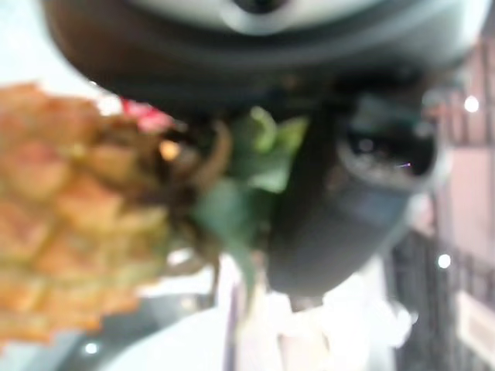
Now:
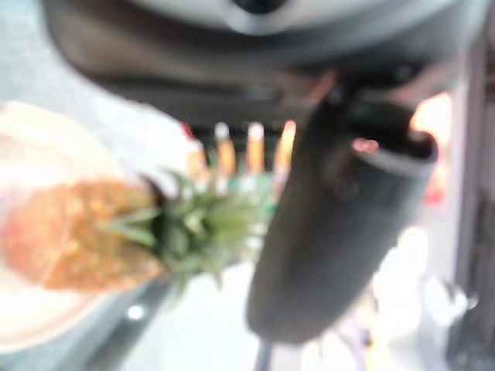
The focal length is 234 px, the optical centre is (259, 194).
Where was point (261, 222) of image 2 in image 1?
hidden
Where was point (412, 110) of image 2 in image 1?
on the gripper
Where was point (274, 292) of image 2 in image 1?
moved
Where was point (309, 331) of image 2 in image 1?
on the gripper
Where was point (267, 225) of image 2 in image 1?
moved
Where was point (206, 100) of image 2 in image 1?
on the gripper
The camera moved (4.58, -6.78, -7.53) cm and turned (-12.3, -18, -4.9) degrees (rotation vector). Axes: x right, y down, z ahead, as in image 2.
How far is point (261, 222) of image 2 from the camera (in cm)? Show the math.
Match in image 1: hidden, so can't triangulate
Depth by eye ≈ 13.8 cm
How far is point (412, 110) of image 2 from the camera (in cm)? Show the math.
Match in image 1: it moves with the camera, so can't triangulate
Depth by eye ≈ 5.2 cm
